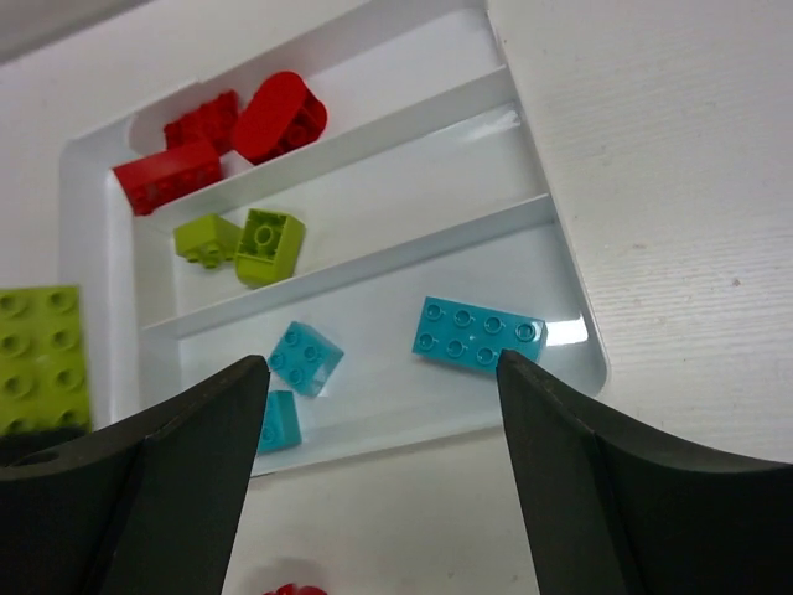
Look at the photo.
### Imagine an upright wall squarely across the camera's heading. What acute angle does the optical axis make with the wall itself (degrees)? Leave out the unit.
24

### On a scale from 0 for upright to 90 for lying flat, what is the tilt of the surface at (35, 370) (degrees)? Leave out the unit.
35

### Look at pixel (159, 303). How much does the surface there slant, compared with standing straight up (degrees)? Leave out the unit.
2

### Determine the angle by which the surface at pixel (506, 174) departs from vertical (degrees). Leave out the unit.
90

